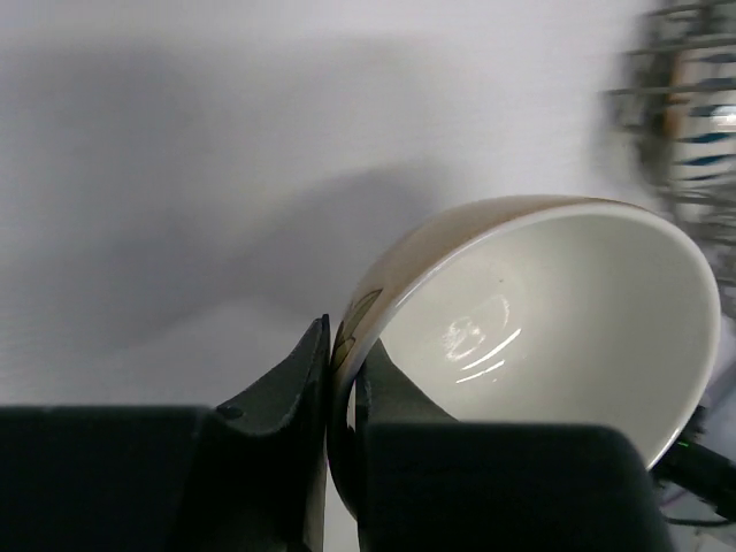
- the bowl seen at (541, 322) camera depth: 7 in
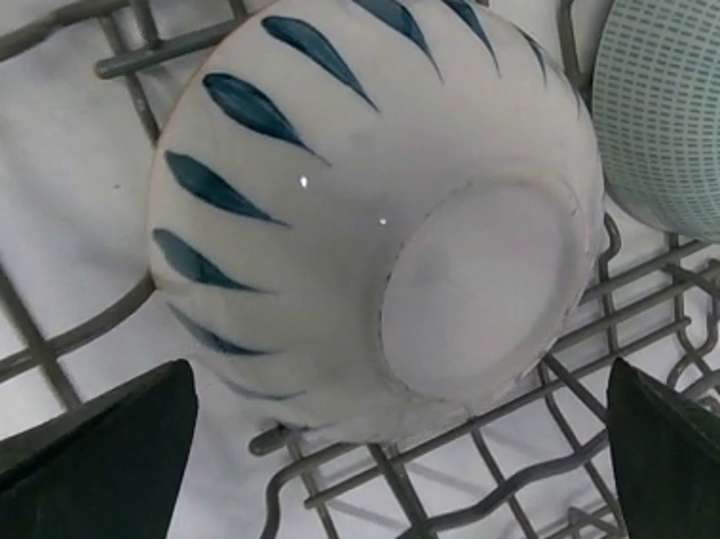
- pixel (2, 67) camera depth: 7 in
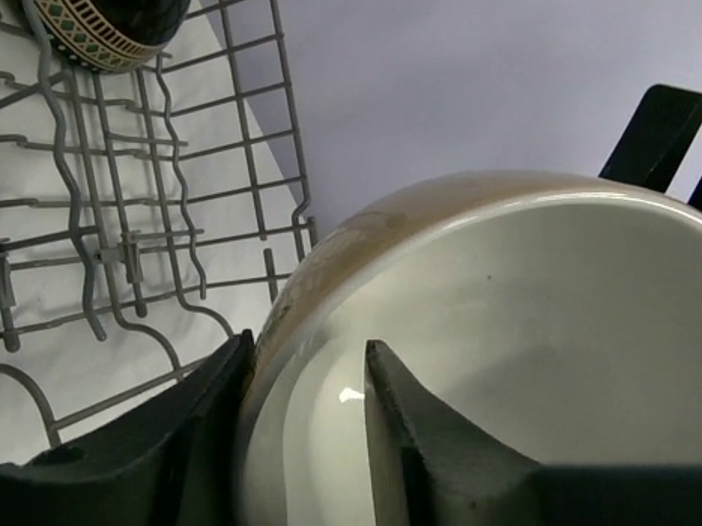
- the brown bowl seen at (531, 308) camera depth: 6 in
